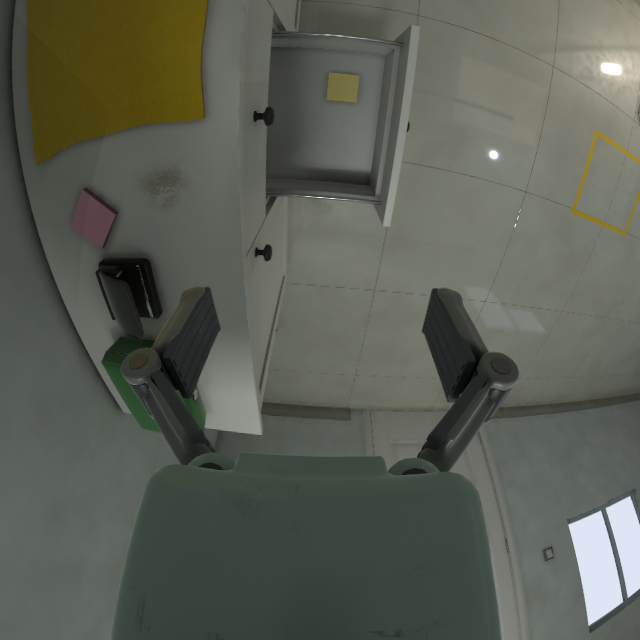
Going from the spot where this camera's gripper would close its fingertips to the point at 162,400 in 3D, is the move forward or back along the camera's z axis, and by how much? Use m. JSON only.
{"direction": "back", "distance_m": 0.055}

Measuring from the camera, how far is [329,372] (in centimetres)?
178.1

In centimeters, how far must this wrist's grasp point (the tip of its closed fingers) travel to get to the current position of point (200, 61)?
35.1

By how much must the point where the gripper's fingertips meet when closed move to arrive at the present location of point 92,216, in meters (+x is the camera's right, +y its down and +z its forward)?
(-0.355, -0.156, 0.234)

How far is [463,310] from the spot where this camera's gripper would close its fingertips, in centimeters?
6.1

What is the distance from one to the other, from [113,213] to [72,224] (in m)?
0.10

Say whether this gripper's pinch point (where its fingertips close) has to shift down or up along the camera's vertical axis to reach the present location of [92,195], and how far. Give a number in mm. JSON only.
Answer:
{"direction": "up", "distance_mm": 184}

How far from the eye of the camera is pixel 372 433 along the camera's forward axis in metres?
1.88

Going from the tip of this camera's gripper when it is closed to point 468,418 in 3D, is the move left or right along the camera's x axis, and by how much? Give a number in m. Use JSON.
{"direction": "right", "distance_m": 0.041}

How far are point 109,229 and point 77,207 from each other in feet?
0.24

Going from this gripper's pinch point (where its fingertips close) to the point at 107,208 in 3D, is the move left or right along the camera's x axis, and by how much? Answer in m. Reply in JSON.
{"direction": "left", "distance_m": 0.319}

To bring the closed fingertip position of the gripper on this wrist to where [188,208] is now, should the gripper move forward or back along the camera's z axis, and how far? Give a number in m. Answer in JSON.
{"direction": "forward", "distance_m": 0.246}

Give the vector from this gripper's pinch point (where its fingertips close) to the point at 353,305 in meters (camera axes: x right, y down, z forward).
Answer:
(0.161, -0.064, 1.336)

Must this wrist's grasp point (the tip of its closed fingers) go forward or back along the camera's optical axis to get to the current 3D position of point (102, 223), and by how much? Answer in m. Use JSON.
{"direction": "forward", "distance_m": 0.243}

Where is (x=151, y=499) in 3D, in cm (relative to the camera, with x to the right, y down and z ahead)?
(-3.3, 3.5, 4.6)

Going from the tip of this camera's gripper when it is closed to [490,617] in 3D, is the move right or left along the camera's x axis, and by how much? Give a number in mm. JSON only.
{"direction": "right", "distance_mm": 28}

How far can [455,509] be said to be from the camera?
0.04 metres

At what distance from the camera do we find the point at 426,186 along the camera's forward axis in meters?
1.09

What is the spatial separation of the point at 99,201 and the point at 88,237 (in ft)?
0.24

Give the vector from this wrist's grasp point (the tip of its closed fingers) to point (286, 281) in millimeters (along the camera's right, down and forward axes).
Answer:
(-153, -171, 1259)
